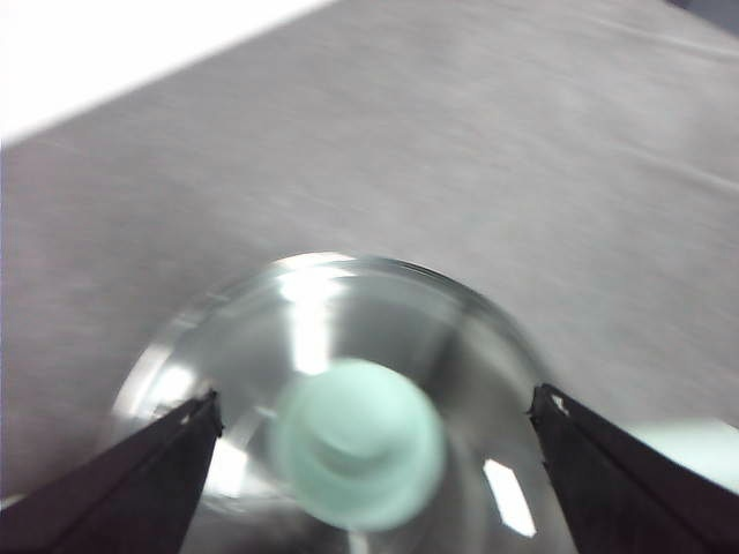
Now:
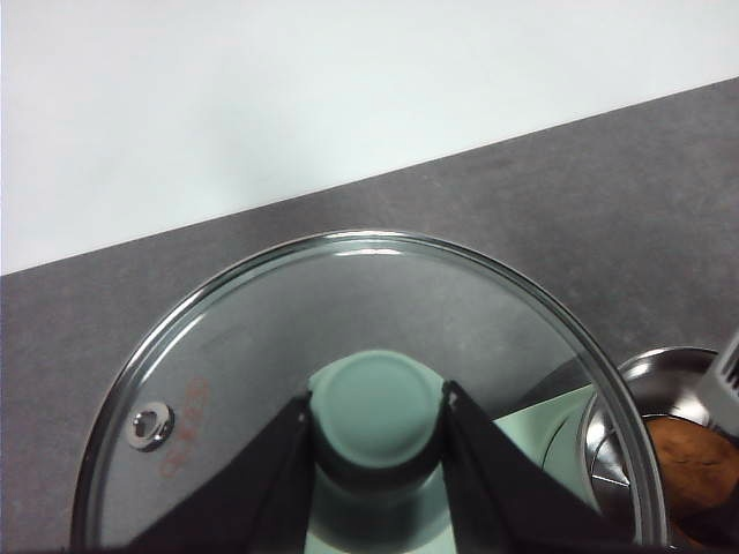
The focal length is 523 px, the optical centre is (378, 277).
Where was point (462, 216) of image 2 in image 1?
[110, 179]
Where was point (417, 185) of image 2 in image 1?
[45, 153]
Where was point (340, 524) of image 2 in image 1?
moved
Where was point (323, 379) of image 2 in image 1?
moved
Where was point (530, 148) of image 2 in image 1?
[200, 78]
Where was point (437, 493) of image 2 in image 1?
moved
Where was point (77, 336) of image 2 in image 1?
out of view
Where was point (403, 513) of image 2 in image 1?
moved
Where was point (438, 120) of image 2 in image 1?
[41, 60]
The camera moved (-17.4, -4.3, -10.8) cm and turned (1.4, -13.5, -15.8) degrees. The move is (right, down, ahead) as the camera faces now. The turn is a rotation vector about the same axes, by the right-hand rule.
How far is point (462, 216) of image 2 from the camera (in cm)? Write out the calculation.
Same point in image 1: (110, 179)
Lens distortion: small
Corrected for the turn = (110, 179) rotated by (-1.4, 13.5, 15.8) degrees = (282, 152)
Disparity in x = 282 - 462 = -180 px
Pixels from centre = 282 - 378 = -96 px
Depth = (focal length · move right - pixels from centre · move ahead) / disparity = (523 · (-17.4) - (-96) · (-10.8)) / (-180) = (-9100.2 - 1036.8) / (-180) = -10137 / (-180) = 56.3 cm
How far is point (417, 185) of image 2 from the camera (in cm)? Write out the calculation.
Same point in image 1: (45, 153)
Lens distortion: small
Corrected for the turn = (45, 153) rotated by (-1.4, 13.5, 15.8) degrees = (236, 117)
Disparity in x = 236 - 417 = -181 px
Pixels from centre = 236 - 378 = -142 px
Depth = (focal length · move right - pixels from centre · move ahead) / disparity = (523 · (-17.4) - (-142) · (-10.8)) / (-181) = (-9100.2 - 1533.6) / (-181) = -10633.8 / (-181) = 58.8 cm
